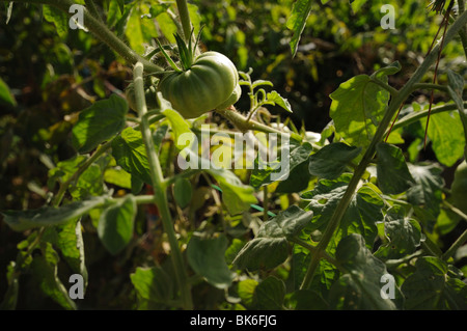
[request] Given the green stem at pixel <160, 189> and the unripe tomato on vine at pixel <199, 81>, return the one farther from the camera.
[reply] The unripe tomato on vine is farther.
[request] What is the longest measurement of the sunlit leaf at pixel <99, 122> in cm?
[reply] It measures roughly 5.7cm.
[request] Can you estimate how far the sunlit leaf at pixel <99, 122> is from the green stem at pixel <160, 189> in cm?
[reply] Somewhere around 11.6cm.
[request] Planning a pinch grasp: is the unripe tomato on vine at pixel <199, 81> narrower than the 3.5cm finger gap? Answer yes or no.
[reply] No.
